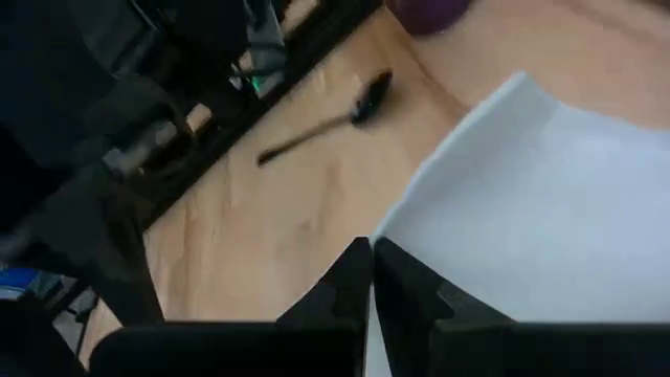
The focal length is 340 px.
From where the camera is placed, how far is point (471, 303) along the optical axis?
64 millimetres

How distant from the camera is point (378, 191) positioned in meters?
0.230

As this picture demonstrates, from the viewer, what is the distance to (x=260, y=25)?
1.498 ft

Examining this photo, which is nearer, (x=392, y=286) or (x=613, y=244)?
(x=392, y=286)

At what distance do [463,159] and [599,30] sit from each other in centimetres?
9.9

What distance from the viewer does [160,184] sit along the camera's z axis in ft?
1.428

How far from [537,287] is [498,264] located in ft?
0.060

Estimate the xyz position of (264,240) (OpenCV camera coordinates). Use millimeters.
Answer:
(-62, 43, 289)

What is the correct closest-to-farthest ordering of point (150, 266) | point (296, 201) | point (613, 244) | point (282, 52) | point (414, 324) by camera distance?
point (414, 324), point (613, 244), point (296, 201), point (282, 52), point (150, 266)

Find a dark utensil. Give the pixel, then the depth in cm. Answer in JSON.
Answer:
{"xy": [369, 102], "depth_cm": 26.1}

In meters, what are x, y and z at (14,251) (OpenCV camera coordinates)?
(-0.134, 0.026, 0.140)

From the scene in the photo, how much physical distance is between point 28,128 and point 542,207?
0.718ft

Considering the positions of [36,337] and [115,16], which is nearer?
[36,337]

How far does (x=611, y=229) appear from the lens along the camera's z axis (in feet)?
0.445

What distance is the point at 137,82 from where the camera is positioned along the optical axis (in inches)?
5.53

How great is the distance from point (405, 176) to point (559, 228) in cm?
9.4

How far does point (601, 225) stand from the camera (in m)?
0.139

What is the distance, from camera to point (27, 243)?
0.140m
